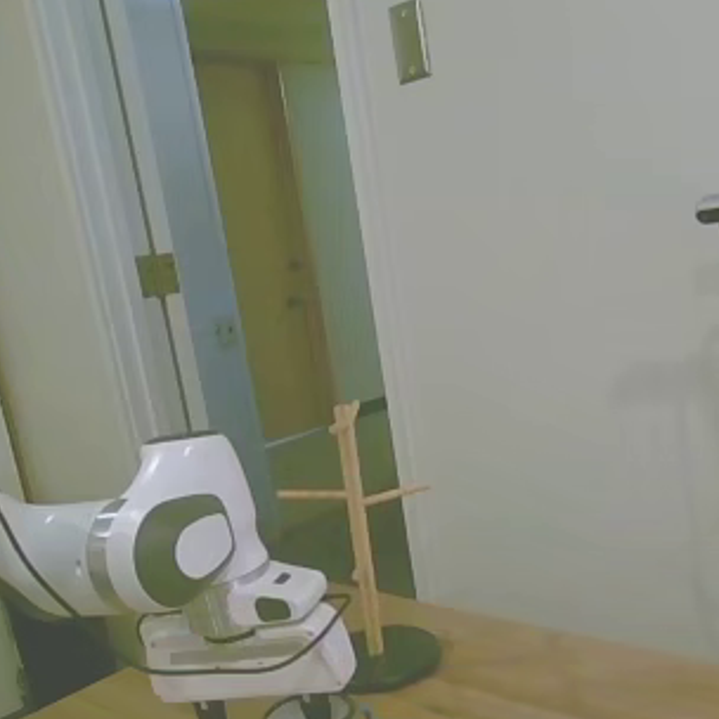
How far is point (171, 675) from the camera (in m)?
0.877
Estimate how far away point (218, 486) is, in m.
0.792
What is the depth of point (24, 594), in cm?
74.8
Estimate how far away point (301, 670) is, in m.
0.840
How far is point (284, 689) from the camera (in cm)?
85.1
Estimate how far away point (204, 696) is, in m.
0.876
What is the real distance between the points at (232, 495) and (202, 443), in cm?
5.2
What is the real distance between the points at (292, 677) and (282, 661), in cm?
1.8
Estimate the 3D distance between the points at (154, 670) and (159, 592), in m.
0.199
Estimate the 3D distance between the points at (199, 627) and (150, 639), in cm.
7.9
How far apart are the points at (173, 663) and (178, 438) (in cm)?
22.8
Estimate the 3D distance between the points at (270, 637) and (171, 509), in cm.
16.7
